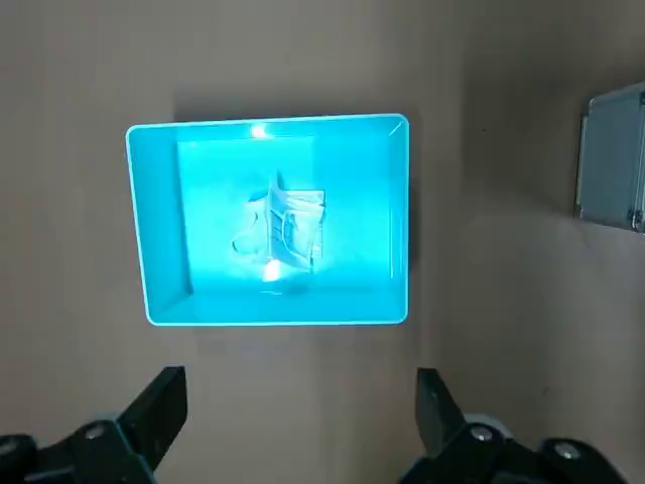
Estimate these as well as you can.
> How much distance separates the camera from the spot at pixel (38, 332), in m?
Roughly 0.601 m from the viewpoint.
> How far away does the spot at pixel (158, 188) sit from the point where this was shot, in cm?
Its depth is about 50.6 cm.
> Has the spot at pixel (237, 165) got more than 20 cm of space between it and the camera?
Yes.
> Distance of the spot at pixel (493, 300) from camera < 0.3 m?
No.
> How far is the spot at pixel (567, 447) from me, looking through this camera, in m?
Maybe 0.090 m.
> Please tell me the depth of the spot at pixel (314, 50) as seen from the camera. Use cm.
Somewhere near 51.0 cm.
